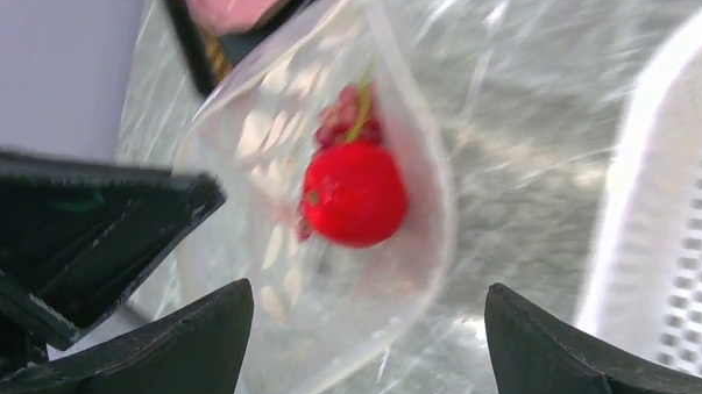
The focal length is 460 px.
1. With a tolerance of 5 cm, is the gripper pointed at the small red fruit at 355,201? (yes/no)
No
